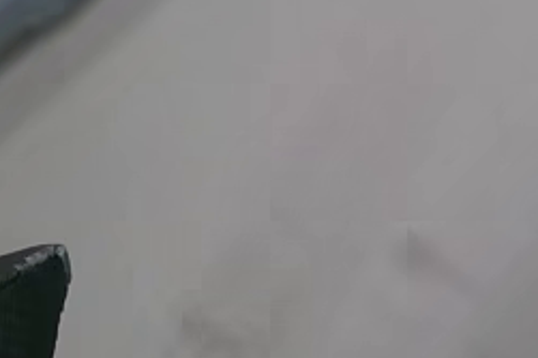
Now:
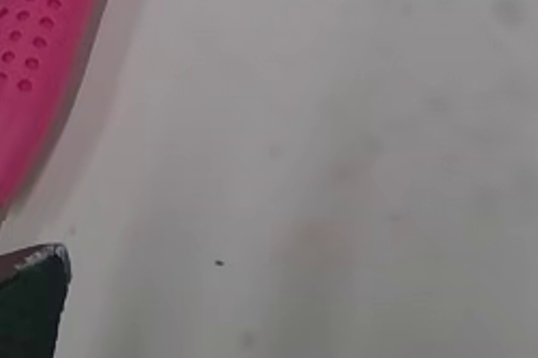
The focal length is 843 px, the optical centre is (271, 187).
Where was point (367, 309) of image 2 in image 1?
out of view
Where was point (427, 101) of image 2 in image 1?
out of view
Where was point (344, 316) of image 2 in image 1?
out of view
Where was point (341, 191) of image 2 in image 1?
out of view
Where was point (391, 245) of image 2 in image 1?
out of view
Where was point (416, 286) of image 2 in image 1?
out of view
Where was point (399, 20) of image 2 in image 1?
out of view
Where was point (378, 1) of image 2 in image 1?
out of view
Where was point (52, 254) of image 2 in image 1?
on the gripper
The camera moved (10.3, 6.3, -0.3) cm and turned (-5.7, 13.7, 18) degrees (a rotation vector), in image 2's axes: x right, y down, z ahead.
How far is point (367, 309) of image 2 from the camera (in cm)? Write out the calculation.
Same point in image 1: out of view, so can't triangulate
Depth ≈ 16.3 cm
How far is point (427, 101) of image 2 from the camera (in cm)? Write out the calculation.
Same point in image 1: out of view, so can't triangulate
Depth ≈ 17.9 cm
